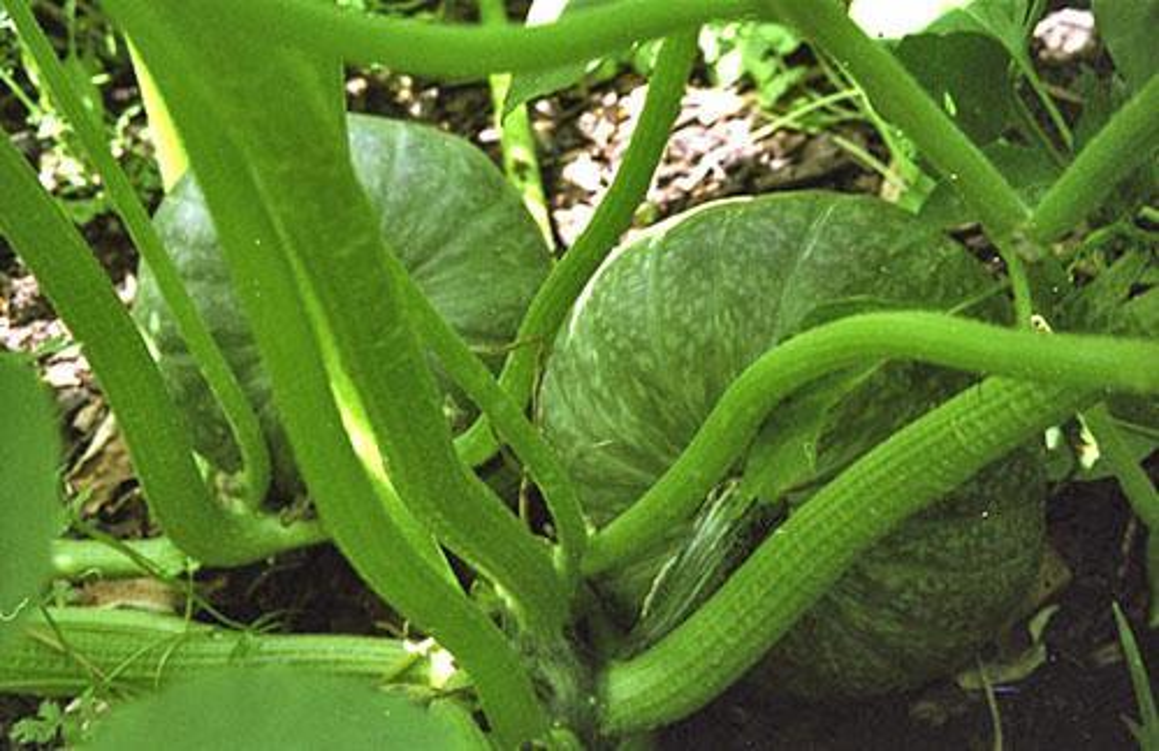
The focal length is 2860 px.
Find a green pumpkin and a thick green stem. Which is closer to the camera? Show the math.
Green pumpkin: pixel (715, 337), depth ≈ 138.4 cm
Thick green stem: pixel (824, 545), depth ≈ 123.4 cm
Compare the depths: 123.4 < 138.4
Closer: thick green stem
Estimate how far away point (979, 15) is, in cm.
122.9
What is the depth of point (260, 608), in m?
1.569
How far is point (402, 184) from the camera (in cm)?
155.4
